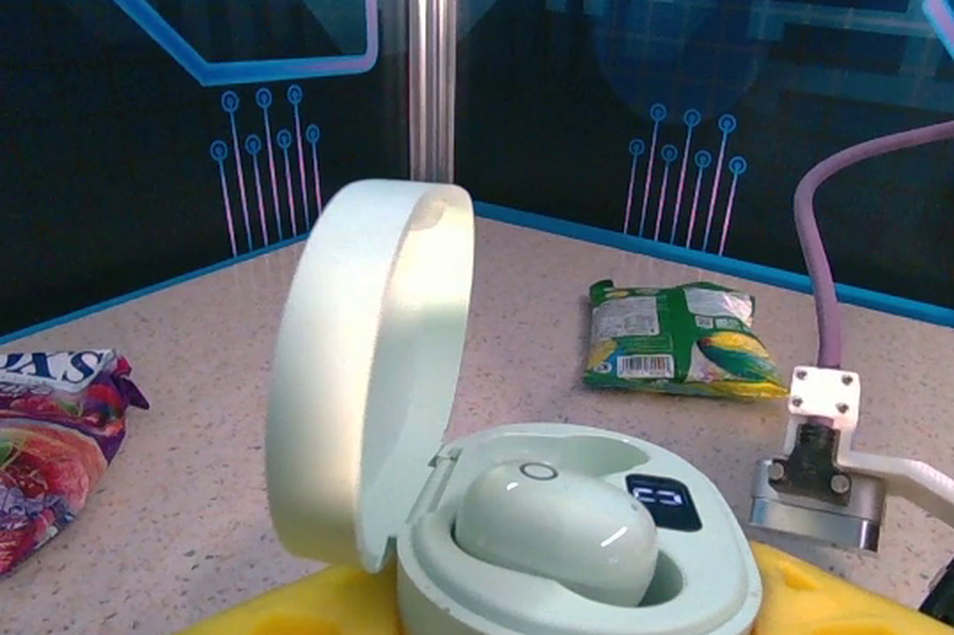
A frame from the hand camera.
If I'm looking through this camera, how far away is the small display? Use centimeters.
8.5
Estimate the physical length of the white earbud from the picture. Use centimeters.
2.0
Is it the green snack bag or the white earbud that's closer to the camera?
white earbud
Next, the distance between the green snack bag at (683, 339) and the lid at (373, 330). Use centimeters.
42.2
